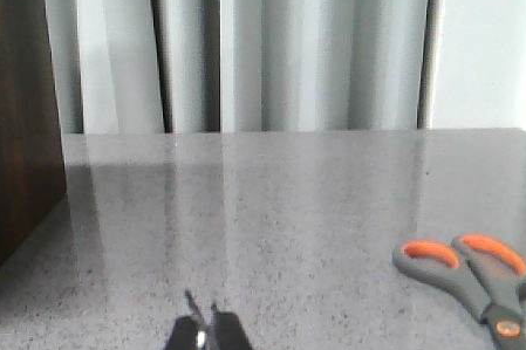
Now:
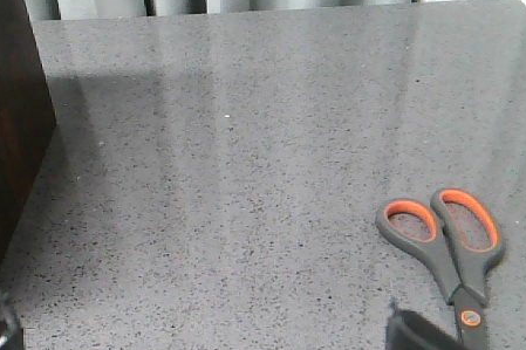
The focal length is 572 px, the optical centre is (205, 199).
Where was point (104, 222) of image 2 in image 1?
[102, 257]
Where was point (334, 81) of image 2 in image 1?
[343, 171]
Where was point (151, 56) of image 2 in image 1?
[165, 155]
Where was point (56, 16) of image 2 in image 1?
[81, 132]
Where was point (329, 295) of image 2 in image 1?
[345, 314]
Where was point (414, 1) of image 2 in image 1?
[418, 128]
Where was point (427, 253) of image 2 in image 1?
[451, 279]
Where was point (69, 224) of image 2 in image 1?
[65, 257]
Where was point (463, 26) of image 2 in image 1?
[467, 142]
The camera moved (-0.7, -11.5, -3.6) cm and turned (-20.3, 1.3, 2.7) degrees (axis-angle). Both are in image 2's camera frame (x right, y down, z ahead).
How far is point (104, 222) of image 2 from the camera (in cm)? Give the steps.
Match in image 1: (102, 257)
Lens distortion: small
Without the rotation = (102, 257) rotated by (20.3, -1.3, -2.7) degrees = (84, 56)
Disparity in y = 56 - 222 = -166 px
Pixels from centre = 56 - 199 = -143 px
Depth = (focal length · move down - pixels from centre · move ahead) / disparity = (572 · (-11.5) - (-143) · (-3.6)) / (-166) = (-6578 - 514.8) / (-166) = -7092.8 / (-166) = 42.7 cm
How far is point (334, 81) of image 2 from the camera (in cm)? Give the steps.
Match in image 1: (343, 171)
Lens distortion: small
Without the rotation = (343, 171) rotated by (20.3, -1.3, -2.7) degrees = (334, -51)
Disparity in y = -51 - 81 = -132 px
Pixels from centre = -51 - 199 = -250 px
Depth = (focal length · move down - pixels from centre · move ahead) / disparity = (572 · (-11.5) - (-250) · (-3.6)) / (-132) = (-6578 - 900) / (-132) = -7478 / (-132) = 56.7 cm
